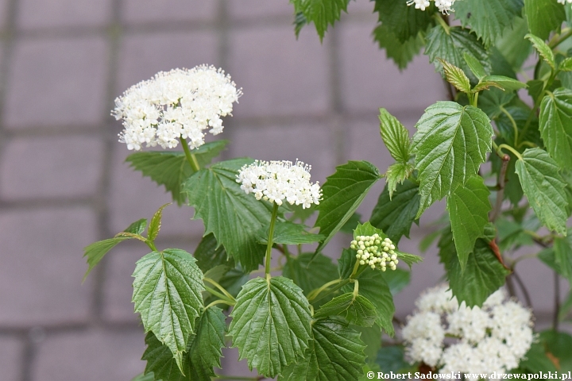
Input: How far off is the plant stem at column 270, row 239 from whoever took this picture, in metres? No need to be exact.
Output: about 0.54 metres
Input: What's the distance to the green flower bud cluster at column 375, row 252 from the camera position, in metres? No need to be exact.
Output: about 0.52 metres
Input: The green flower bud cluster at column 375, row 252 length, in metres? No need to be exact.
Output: about 0.03 metres
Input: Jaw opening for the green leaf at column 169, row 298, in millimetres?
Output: about 37 millimetres
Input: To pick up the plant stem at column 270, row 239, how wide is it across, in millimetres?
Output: about 2 millimetres
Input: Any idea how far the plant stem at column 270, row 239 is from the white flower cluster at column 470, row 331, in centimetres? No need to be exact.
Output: about 19 centimetres
